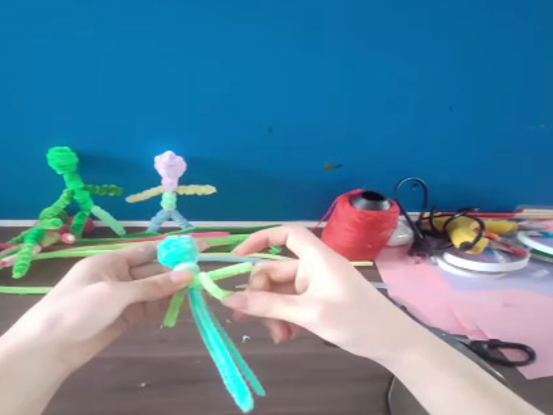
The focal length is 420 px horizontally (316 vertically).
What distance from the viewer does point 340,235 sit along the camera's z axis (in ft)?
1.519

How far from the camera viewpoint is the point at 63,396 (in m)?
0.266

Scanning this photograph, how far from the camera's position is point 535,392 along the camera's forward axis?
0.362m

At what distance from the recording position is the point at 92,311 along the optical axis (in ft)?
0.664

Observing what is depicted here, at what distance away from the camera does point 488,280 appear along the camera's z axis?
0.475m

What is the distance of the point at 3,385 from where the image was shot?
17.4cm

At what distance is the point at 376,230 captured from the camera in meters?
0.447

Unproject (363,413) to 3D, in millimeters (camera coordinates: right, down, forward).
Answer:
(67, 211, 304)

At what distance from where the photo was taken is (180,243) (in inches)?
10.12

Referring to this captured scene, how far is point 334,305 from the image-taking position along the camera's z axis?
0.734 feet
